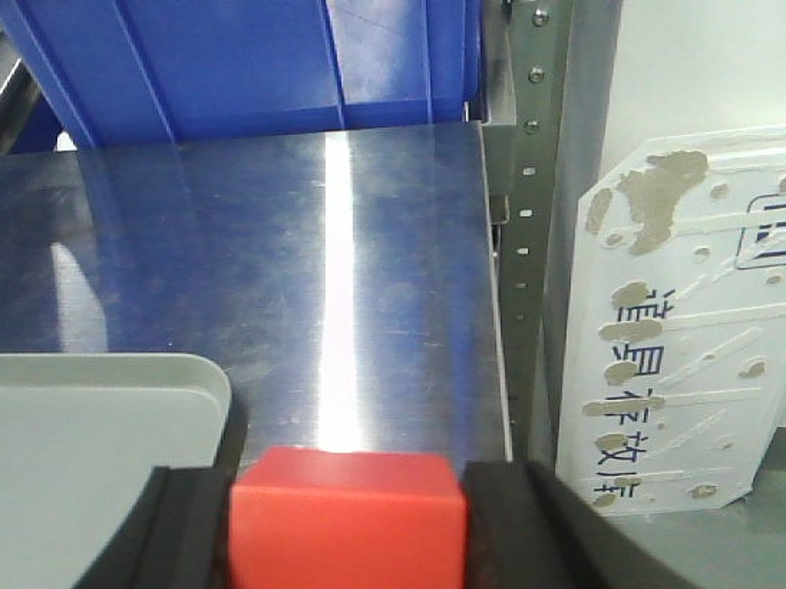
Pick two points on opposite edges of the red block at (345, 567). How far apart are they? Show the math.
Actual size ≈ 3.2 cm
Edges: (229, 567), (462, 569)
Size in pixels = √((462 − 229)² + (569 − 567)²) = 233 px
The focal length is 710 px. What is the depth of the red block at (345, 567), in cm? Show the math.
Distance = focal length × actual size ÷ size in pixels = 710 × 3.2 ÷ 233 = 9.8 cm
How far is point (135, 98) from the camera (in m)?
0.509
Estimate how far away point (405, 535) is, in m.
0.098
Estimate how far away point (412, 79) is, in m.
0.486
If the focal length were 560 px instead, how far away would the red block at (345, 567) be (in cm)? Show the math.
Distance = focal length × actual size ÷ size in pixels = 560 × 3.2 ÷ 233 = 7.7 cm
